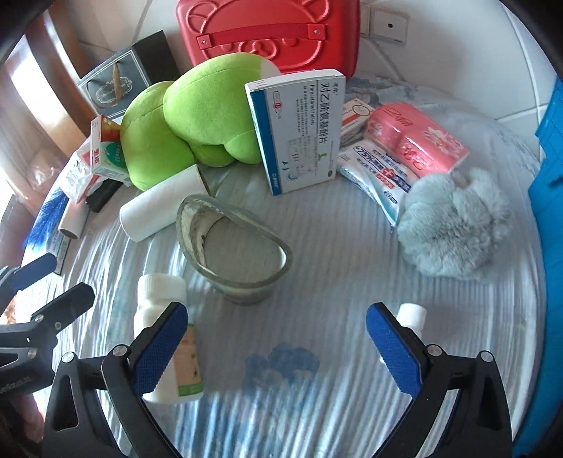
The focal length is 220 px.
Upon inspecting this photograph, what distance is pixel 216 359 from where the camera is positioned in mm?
161

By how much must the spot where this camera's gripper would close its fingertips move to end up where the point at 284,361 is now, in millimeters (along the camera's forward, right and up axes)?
(26, 5, -61)

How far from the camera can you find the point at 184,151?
0.201m

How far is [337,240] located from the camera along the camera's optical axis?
0.194 meters

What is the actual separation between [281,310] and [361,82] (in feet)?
1.404

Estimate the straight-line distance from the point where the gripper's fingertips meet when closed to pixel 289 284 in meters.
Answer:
0.054

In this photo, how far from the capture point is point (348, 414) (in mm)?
128

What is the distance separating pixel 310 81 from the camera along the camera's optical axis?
0.384 ft

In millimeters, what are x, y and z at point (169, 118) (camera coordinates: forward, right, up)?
(166, -103, 116)

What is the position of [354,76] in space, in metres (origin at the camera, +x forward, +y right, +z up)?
(0.334, 0.160, 0.339)

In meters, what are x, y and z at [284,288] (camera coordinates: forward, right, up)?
(0.182, 0.007, -0.040)

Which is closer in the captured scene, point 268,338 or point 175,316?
point 175,316

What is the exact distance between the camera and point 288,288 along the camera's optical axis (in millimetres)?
181

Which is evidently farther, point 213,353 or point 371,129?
point 371,129

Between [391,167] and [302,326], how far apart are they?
18.1cm

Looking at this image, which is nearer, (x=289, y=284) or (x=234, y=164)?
(x=289, y=284)

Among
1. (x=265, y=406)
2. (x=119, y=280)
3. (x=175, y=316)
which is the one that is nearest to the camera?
(x=175, y=316)

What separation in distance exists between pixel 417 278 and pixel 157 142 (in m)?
0.284

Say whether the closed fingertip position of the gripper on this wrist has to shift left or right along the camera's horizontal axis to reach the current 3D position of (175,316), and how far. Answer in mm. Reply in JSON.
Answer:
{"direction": "left", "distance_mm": 52}

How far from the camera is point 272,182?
0.201m

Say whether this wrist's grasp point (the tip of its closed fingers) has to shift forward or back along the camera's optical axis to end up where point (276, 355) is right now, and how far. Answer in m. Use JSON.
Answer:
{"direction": "forward", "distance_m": 0.029}

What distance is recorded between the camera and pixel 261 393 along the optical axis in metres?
0.145

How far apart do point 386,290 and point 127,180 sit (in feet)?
1.063

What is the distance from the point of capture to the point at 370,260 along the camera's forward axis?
0.182m

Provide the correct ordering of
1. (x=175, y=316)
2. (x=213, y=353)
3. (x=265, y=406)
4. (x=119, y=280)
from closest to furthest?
(x=175, y=316) → (x=265, y=406) → (x=213, y=353) → (x=119, y=280)

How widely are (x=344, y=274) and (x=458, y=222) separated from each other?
0.107 meters

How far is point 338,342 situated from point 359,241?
92 millimetres
